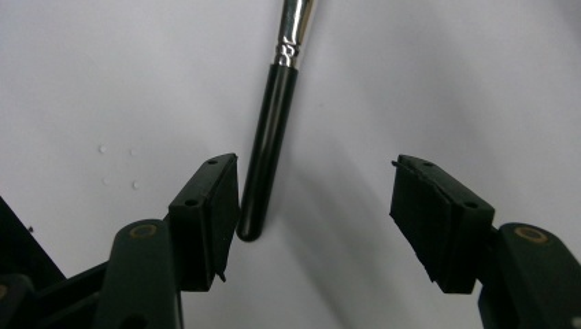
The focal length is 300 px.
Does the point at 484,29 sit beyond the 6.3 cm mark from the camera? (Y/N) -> Y
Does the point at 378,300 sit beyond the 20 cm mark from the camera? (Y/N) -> N
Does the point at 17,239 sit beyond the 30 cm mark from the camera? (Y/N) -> N
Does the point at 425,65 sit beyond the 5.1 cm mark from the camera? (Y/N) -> Y
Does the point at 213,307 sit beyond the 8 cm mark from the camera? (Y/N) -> Y
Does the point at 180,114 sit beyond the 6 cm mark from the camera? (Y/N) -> Y
